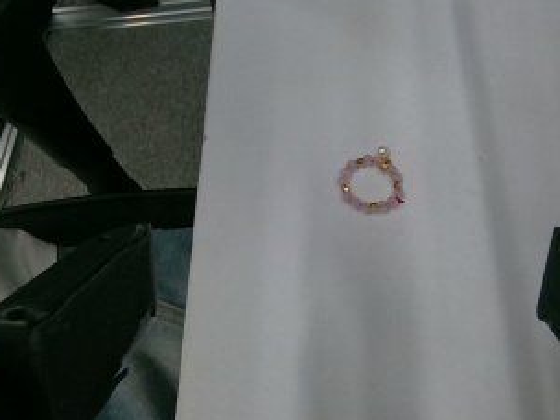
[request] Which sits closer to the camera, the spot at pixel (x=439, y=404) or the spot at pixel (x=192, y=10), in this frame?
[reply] the spot at pixel (x=439, y=404)
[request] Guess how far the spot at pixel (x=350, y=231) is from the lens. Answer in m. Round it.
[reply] approx. 0.17 m
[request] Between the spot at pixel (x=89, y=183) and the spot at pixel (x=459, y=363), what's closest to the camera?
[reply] the spot at pixel (x=459, y=363)
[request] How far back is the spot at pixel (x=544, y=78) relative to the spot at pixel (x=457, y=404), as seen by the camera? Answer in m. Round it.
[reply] approx. 0.03 m
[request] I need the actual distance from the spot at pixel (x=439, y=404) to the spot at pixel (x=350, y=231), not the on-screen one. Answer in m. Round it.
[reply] approx. 0.07 m
